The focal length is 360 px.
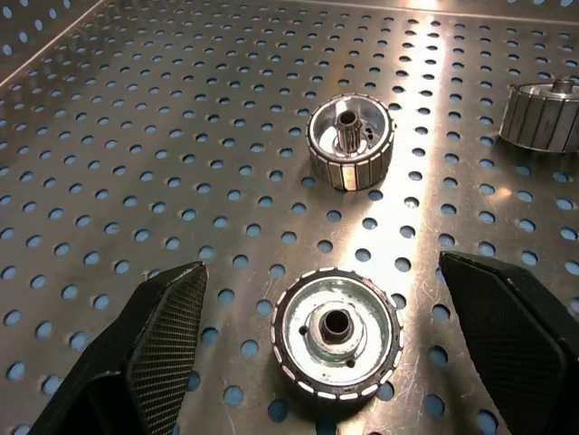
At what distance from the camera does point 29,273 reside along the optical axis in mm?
153

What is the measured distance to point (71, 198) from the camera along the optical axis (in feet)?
0.57

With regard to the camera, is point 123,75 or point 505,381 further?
point 123,75

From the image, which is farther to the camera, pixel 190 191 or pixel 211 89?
pixel 211 89

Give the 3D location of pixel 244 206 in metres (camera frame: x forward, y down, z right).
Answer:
(0.164, -0.007, -0.020)

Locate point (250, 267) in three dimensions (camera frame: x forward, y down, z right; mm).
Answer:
(146, 19, -16)

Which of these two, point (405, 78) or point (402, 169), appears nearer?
point (402, 169)

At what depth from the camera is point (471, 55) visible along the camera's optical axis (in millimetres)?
217

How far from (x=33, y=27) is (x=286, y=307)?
10.47 inches

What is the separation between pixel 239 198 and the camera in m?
0.17

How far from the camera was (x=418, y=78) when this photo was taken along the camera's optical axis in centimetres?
20.8

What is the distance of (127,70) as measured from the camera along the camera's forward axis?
237 mm

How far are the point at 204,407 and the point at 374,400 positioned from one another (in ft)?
0.18

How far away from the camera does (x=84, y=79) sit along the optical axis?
0.23 m

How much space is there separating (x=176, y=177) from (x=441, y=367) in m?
0.14

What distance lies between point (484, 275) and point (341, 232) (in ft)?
0.24

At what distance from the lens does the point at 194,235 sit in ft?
0.52

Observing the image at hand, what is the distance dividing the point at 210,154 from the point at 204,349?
0.322 feet

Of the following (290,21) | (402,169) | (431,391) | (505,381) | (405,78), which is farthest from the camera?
(290,21)

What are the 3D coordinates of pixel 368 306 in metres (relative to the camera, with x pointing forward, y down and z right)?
(0.110, 0.027, 0.024)

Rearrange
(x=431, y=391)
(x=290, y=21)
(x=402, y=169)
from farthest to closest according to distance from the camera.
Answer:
(x=290, y=21), (x=402, y=169), (x=431, y=391)

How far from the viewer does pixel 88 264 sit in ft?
0.50

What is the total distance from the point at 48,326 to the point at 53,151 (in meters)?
0.10
